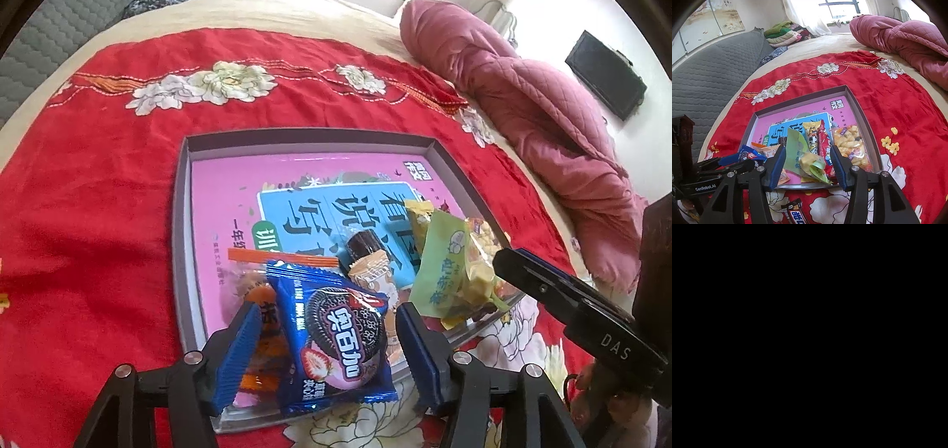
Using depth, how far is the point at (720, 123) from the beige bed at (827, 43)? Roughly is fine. 1037 millimetres
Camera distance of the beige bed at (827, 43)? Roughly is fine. 780 millimetres
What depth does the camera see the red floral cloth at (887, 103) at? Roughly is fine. 204 millimetres
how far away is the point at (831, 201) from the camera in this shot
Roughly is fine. 127 millimetres
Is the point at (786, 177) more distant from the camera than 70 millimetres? Yes
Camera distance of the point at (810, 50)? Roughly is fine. 740 millimetres
